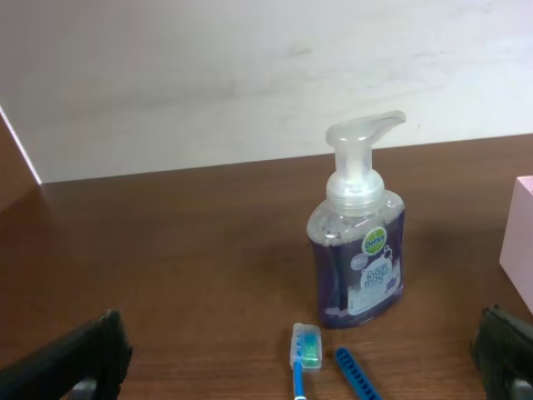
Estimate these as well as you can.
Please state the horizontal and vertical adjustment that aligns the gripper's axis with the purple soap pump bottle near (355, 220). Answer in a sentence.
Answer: In the gripper's own frame, pointing the fingers straight at the purple soap pump bottle near (355, 220) calls for a shift of 3.7 cm right and 5.2 cm down.
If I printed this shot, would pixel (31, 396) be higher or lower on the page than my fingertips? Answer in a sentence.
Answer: Pixel (31, 396) is lower in the shot.
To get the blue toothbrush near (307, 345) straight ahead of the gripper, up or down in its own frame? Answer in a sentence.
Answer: To aim directly at the blue toothbrush near (307, 345), the end effector must shift, in its own frame, down.
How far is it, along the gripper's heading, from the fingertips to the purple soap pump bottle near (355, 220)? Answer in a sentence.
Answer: The axial distance from the jaws to the purple soap pump bottle near (355, 220) is 15.2 cm.
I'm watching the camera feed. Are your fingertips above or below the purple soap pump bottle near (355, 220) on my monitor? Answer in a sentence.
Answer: The fingertips appear below the purple soap pump bottle near (355, 220) in the image.
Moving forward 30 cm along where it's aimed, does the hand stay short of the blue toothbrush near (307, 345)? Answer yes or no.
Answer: no
